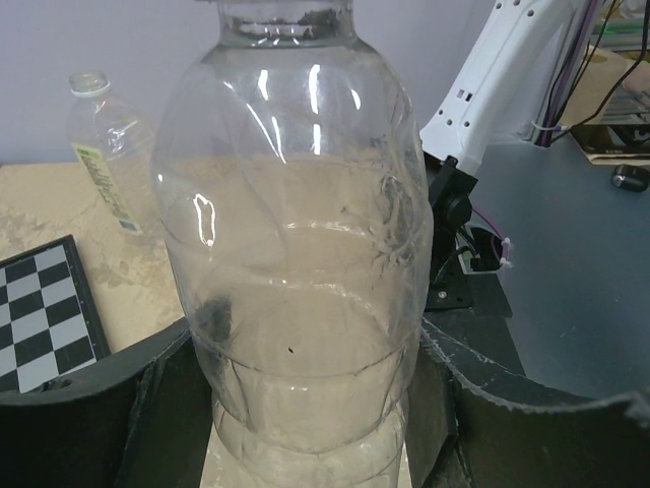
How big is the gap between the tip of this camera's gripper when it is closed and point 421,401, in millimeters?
57

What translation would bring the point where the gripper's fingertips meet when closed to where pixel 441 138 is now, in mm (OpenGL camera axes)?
(122, 137, -262)

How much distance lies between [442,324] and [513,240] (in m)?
0.177

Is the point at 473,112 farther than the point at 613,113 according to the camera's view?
No

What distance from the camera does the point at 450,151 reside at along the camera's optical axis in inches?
15.92

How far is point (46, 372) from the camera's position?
16.00 inches

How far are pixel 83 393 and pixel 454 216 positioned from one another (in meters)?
0.401

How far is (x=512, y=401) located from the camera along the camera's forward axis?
6.4 centimetres

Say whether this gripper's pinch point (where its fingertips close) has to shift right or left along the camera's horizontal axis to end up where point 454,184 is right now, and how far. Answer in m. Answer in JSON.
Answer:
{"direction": "right", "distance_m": 0.136}

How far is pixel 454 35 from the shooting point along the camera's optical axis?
0.614 meters

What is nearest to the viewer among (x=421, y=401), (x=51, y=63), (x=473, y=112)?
(x=421, y=401)

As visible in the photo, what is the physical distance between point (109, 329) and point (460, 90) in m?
0.475

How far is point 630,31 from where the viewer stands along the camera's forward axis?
103.2 cm

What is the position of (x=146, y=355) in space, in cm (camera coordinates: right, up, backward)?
(-4.4, -2.6, -9.3)

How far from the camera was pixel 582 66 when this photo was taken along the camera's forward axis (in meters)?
0.629

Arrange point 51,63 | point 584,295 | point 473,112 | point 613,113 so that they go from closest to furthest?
point 473,112 → point 584,295 → point 51,63 → point 613,113

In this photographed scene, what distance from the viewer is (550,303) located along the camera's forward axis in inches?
18.10

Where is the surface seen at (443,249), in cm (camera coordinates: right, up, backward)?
(13.2, -0.3, -46.7)

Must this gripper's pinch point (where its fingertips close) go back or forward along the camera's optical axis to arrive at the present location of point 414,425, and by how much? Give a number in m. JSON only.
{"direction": "back", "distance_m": 0.037}

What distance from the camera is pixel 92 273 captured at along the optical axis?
20.89 inches

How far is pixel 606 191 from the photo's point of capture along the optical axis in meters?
0.597

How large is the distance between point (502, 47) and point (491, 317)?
0.924 ft

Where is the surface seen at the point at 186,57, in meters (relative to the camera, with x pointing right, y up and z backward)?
(-0.233, 0.305, -0.631)

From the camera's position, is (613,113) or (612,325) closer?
(612,325)

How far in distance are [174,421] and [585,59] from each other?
2.513ft

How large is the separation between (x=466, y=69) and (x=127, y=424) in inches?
16.63

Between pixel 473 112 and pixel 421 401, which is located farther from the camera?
pixel 473 112
